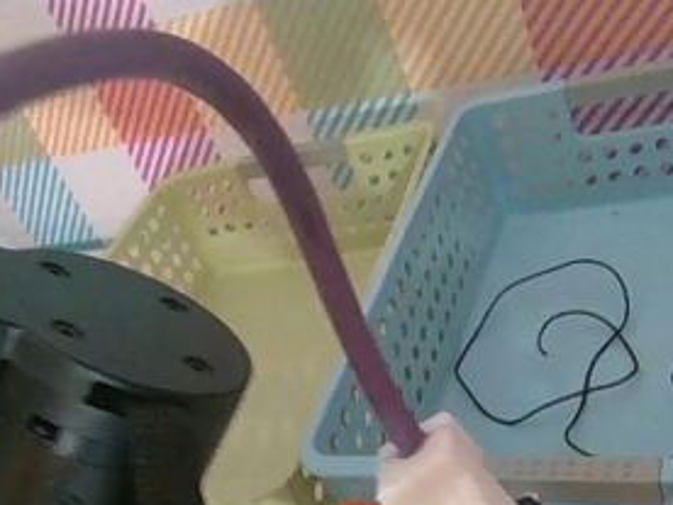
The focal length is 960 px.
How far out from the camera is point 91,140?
0.798 meters

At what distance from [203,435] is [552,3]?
0.458 metres

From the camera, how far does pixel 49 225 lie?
89.1 centimetres

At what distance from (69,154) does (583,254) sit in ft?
1.514

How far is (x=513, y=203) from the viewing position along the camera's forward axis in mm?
605

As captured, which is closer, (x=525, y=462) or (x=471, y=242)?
(x=525, y=462)

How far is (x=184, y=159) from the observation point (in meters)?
0.768

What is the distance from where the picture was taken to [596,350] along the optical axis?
19.23 inches

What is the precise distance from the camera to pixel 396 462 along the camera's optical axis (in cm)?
20.2

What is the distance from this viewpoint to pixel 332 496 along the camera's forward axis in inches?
15.55

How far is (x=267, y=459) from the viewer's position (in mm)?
517

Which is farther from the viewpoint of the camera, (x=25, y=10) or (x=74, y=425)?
(x=25, y=10)

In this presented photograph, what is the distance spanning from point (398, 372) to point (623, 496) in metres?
0.163

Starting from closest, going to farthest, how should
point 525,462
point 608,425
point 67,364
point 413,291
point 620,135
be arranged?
point 67,364
point 525,462
point 608,425
point 413,291
point 620,135

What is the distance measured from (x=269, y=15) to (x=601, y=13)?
217 mm

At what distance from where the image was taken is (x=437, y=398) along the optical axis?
0.497 m

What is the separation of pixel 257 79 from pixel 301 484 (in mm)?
376

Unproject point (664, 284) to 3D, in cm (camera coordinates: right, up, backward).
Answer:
(17.3, -1.7, -50.9)

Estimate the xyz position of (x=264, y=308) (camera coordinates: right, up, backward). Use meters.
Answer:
(-0.048, -0.038, -0.641)

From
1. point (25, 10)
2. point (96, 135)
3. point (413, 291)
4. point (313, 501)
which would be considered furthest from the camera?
point (96, 135)

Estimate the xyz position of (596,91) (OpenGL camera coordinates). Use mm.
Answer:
(146, 89, -550)

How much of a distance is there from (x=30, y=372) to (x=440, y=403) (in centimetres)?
35.5
